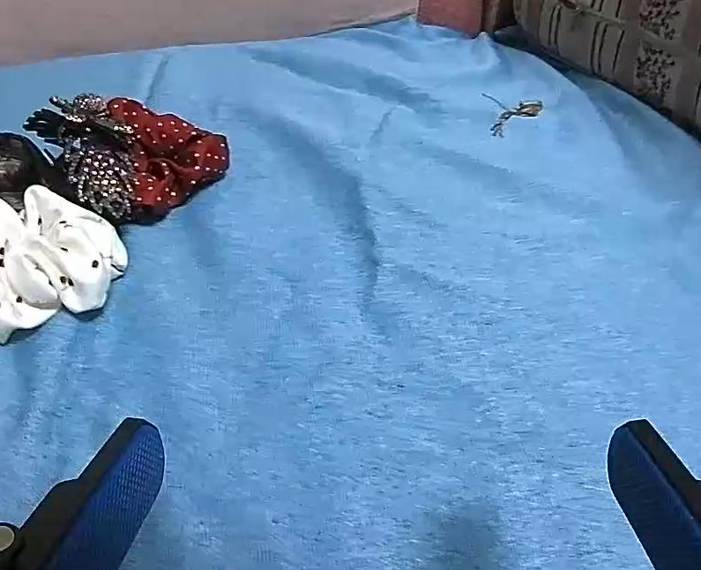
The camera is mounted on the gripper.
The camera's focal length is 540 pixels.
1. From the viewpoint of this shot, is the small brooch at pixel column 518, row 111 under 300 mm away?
No.
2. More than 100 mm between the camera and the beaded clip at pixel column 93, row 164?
Yes.
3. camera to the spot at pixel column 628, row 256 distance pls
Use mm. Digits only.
273
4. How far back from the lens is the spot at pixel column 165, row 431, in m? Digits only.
0.177
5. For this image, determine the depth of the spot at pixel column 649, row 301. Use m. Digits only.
0.244
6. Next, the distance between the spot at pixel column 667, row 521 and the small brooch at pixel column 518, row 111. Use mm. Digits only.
402
